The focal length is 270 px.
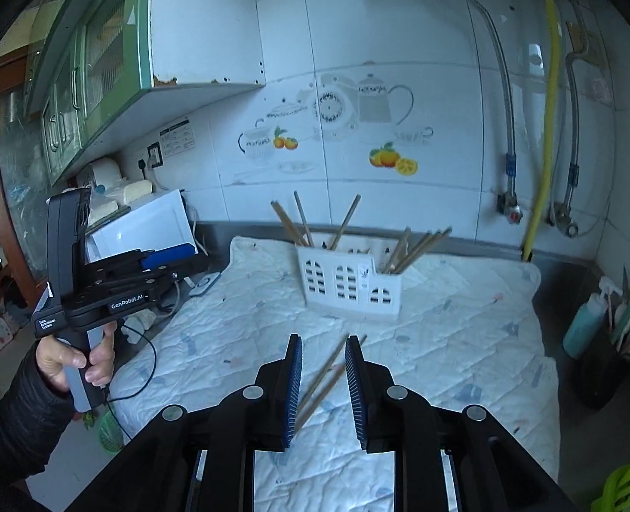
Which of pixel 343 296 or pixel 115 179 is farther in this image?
pixel 115 179

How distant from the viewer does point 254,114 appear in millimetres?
570

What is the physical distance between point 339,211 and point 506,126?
41.7 cm

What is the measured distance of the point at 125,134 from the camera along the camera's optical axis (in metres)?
0.55

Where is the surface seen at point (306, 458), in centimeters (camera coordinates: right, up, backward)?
(-1.2, -25.5, -26.4)

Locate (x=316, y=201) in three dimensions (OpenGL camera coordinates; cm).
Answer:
(0.3, 12.9, -62.0)

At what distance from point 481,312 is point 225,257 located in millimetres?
746

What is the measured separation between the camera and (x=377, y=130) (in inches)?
18.91

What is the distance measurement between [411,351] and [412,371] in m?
0.04

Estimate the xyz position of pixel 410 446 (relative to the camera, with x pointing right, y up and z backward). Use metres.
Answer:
(0.025, -0.048, -0.052)

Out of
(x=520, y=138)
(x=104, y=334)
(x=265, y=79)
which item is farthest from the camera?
(x=265, y=79)

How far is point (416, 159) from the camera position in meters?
0.47

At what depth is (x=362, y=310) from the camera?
1.566ft

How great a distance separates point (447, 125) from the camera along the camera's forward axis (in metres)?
0.41

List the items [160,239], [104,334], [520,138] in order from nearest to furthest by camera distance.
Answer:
[104,334], [520,138], [160,239]

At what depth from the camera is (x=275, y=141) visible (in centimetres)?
58.6

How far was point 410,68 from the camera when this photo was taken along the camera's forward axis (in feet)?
1.27

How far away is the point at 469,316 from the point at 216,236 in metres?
0.74

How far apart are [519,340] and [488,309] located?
0.331 ft

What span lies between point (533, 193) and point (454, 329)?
320 millimetres

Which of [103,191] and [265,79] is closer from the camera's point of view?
[265,79]

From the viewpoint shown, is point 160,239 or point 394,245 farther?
point 160,239

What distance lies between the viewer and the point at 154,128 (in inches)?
27.32
